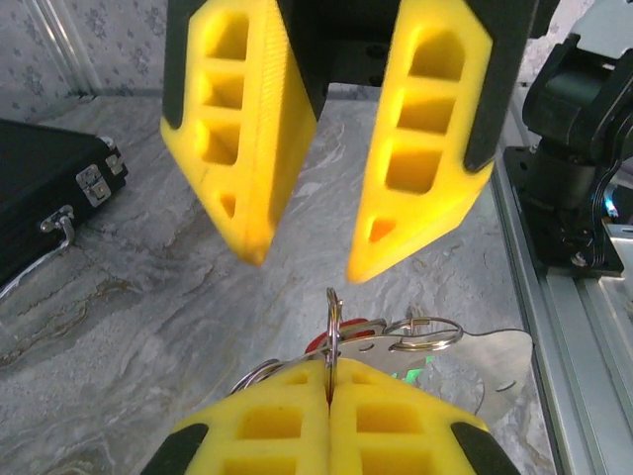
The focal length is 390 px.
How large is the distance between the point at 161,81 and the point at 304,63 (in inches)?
29.13

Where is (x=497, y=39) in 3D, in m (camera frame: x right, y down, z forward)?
(0.034, -0.039, 0.075)

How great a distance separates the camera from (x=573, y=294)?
0.32 meters

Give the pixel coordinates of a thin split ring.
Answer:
(332, 317)

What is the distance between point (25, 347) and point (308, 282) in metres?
0.24

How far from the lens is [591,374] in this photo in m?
0.27

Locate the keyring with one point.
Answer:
(506, 359)

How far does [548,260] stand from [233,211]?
0.33 meters

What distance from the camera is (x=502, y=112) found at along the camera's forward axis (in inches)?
3.00

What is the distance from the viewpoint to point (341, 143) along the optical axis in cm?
51.6

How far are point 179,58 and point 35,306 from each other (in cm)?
35.3

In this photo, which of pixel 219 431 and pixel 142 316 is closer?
pixel 219 431

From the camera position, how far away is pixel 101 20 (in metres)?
0.68

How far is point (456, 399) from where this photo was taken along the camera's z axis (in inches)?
10.38

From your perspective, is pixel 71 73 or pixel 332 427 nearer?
pixel 332 427

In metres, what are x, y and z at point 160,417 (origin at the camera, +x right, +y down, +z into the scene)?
(-0.111, 0.124, 0.266)

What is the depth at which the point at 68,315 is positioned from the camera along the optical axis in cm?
33.4

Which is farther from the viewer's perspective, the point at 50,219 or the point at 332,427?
the point at 50,219

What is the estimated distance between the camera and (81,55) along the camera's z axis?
72.6 cm
